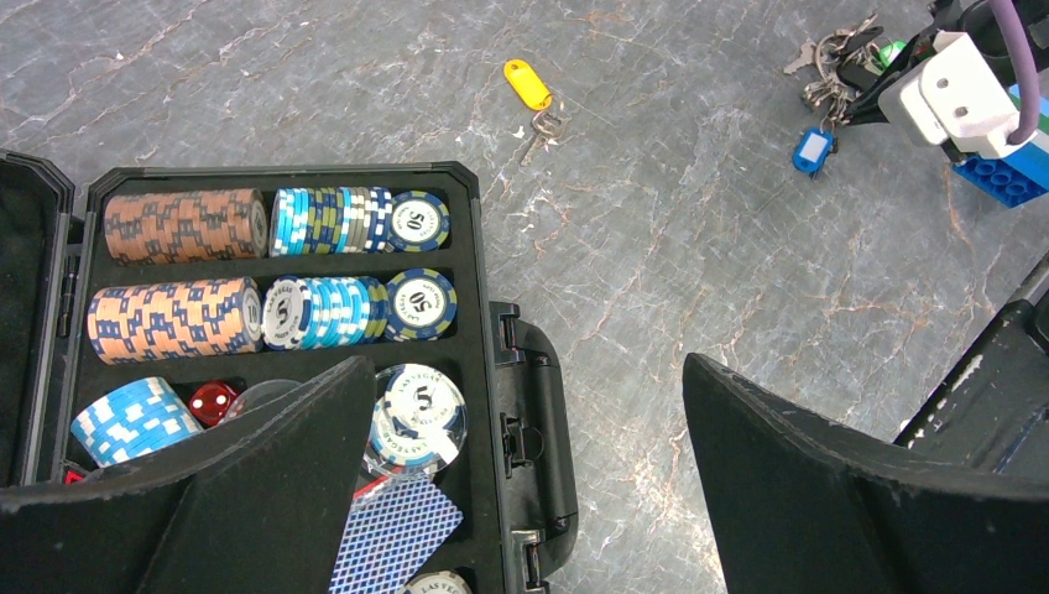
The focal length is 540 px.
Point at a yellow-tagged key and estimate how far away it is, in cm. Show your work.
Location: (522, 77)
Opposite edges: (509, 60), (545, 108)
Span in the image = √((545 − 509)² + (108 − 60)²) = 60 px
Real span ≈ 4.9 cm
Distance = focal length × real span ÷ span in the image = 540 × 4.9 ÷ 60 = 44.1 cm
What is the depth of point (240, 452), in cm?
8.2
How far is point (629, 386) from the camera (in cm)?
36.0
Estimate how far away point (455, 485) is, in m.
0.277
